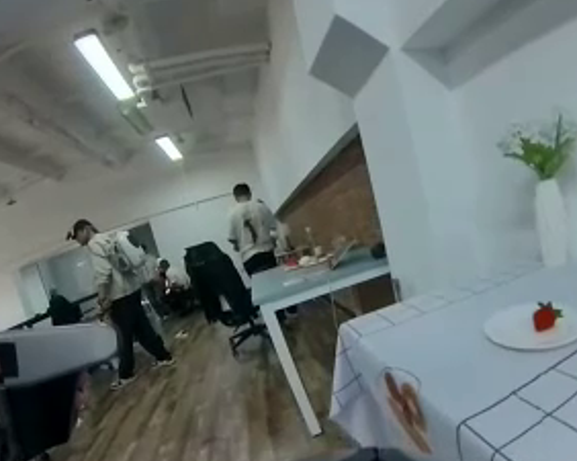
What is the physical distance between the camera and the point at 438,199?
931 mm

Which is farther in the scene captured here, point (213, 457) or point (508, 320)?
point (213, 457)

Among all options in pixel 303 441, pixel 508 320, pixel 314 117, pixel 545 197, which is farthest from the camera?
pixel 314 117

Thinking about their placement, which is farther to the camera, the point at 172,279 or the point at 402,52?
the point at 172,279

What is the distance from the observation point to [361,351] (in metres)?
0.511

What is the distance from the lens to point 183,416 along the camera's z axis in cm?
205.7

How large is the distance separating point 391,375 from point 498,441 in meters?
0.202

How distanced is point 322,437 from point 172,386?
1883 mm

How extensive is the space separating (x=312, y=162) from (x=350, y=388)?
211.2 cm

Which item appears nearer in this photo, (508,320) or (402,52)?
(508,320)

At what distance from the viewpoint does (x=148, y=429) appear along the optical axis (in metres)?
2.008

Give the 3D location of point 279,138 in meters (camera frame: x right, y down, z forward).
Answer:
(-0.125, -1.042, 3.632)

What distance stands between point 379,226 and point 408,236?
81.2 cm

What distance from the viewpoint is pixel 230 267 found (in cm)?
287.7

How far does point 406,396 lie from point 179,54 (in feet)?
12.661

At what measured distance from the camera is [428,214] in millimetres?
929

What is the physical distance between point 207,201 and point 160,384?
11.806 ft

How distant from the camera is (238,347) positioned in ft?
10.621

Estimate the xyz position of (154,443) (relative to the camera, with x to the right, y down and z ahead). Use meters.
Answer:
(-0.975, 1.328, 1.782)

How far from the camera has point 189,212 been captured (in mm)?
5845

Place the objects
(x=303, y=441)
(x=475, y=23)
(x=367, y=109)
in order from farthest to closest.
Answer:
(x=303, y=441) > (x=367, y=109) > (x=475, y=23)

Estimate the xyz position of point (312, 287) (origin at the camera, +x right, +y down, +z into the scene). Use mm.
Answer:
(98, 251, 1364)

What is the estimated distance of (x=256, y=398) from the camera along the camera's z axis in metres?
1.997
